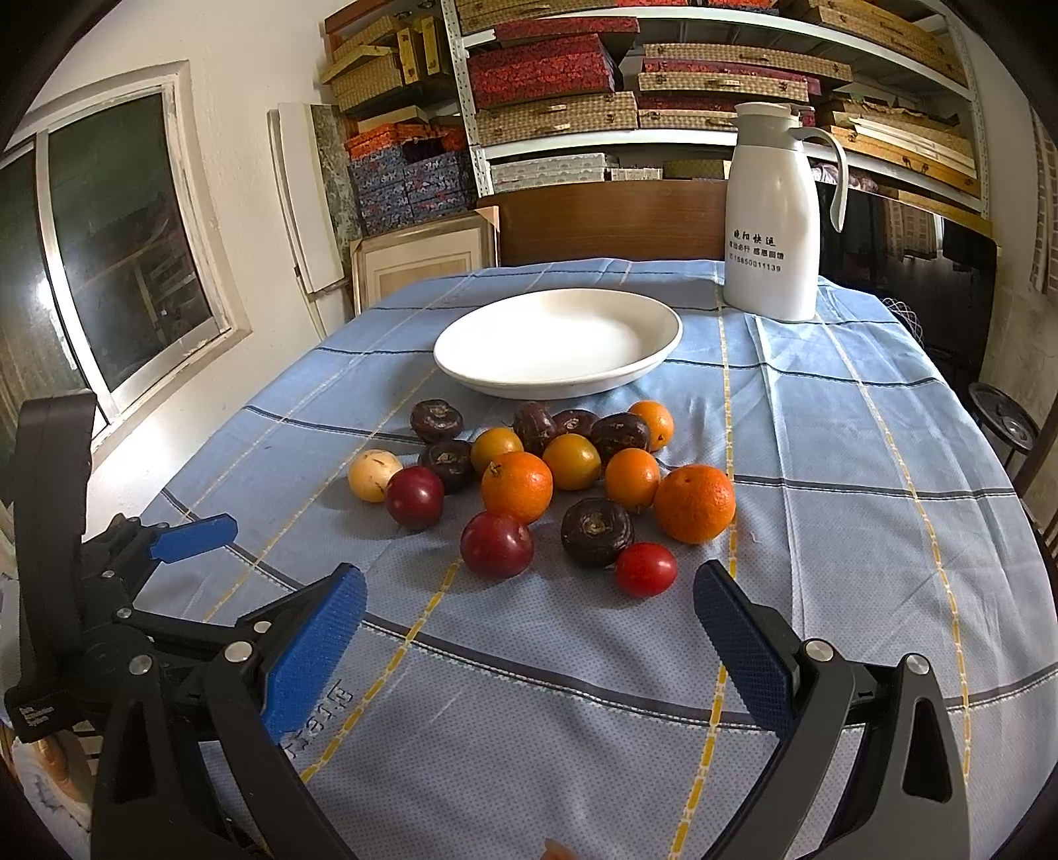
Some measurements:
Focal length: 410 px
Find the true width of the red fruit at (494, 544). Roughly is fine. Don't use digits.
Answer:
Thirty-nine millimetres
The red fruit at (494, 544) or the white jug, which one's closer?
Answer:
The red fruit
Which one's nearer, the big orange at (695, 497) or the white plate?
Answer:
The big orange
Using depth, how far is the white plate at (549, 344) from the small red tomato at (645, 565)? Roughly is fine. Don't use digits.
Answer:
Three hundred eleven millimetres
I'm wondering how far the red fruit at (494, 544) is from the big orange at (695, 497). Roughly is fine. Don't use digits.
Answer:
One hundred nine millimetres
